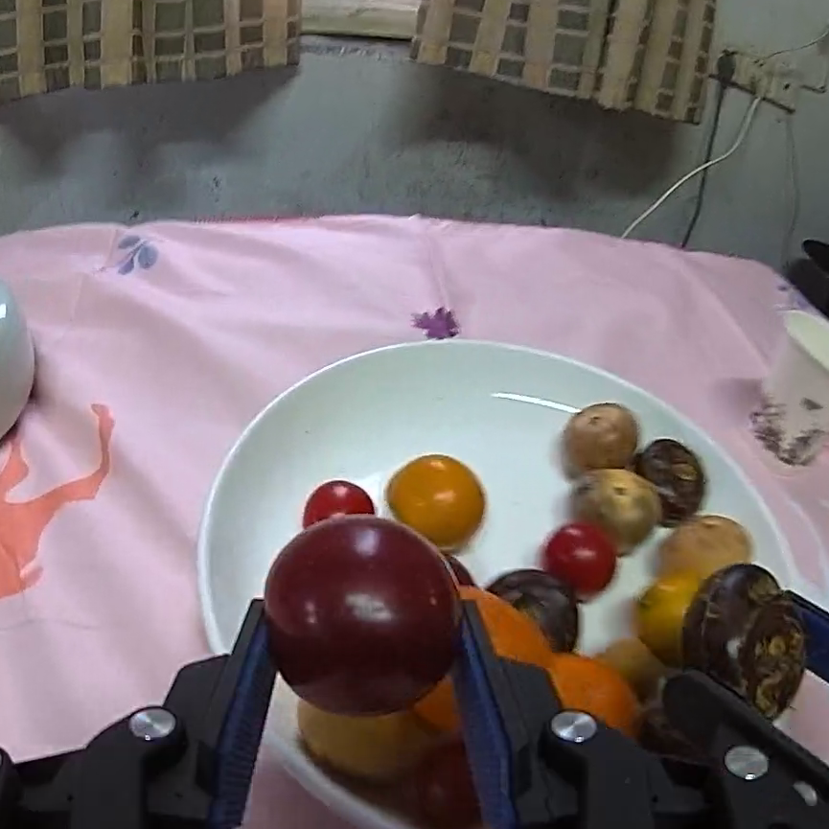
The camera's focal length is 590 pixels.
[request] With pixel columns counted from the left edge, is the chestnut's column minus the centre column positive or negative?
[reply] positive
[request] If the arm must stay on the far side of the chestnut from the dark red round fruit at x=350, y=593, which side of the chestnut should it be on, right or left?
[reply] right
